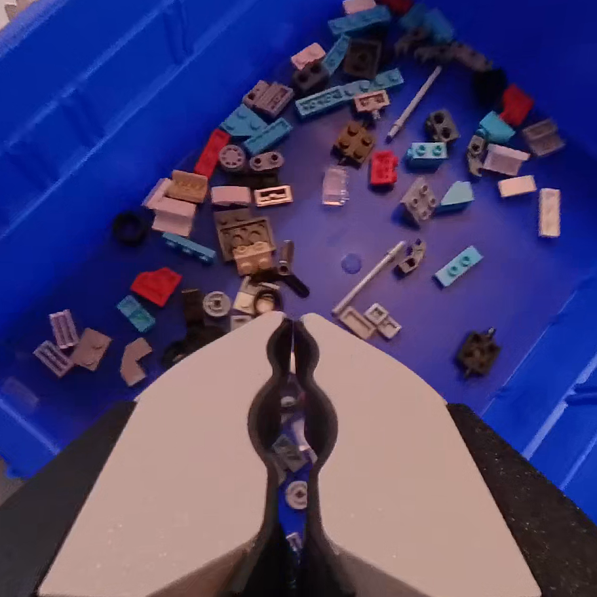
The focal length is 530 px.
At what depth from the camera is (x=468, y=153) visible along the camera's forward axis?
26.6 centimetres

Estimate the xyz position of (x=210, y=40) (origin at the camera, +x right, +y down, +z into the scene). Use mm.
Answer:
(-34, -97, 217)

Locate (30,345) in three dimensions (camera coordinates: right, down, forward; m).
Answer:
(-0.115, 0.022, 0.226)

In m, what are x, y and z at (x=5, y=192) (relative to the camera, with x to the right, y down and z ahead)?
(-0.097, -0.033, 0.180)

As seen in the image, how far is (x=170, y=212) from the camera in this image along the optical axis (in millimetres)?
237

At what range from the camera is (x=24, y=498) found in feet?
0.244

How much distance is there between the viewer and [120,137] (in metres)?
0.209

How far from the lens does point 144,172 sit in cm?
23.5

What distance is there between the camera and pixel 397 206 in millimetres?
260

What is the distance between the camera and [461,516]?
72mm

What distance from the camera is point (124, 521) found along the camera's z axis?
7.0 centimetres

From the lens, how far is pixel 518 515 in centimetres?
7.2
